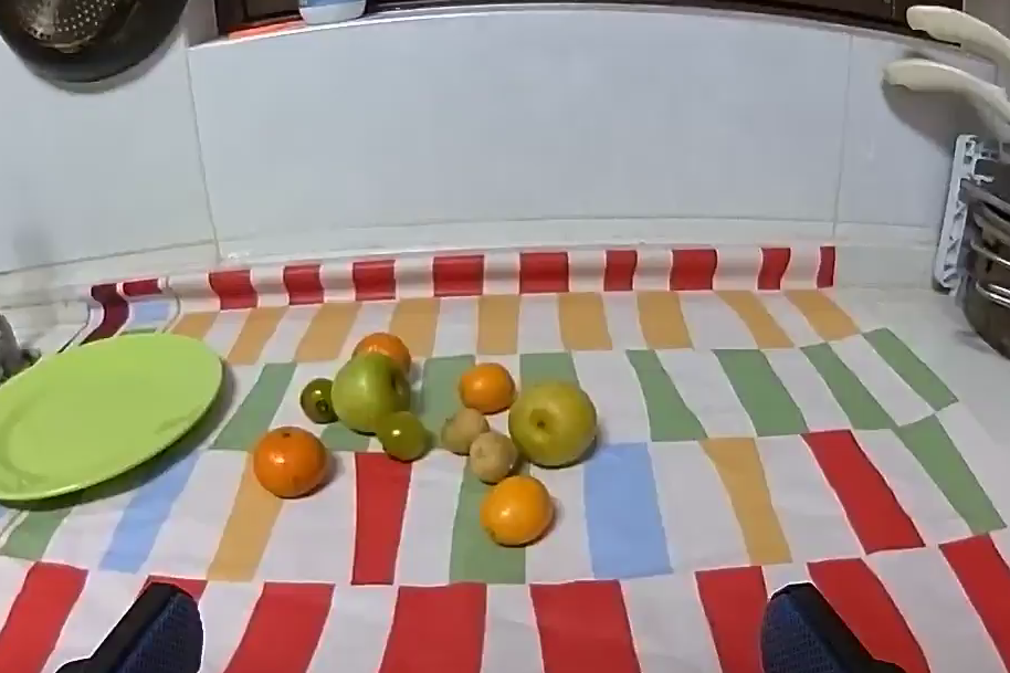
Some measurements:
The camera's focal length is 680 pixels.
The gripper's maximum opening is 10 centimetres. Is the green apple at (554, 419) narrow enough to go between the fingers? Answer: Yes
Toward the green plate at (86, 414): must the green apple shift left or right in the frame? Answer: left
